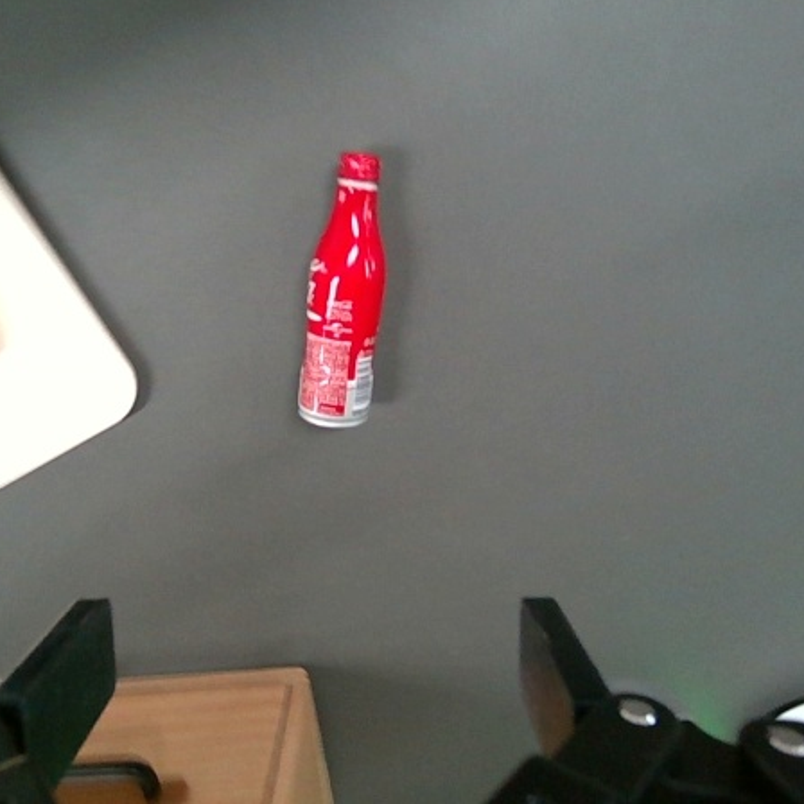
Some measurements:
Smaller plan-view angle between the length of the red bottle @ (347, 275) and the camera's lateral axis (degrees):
83°
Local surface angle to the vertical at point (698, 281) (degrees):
90°
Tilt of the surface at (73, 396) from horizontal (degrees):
0°
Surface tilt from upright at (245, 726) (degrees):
1°
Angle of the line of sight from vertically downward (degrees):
21°
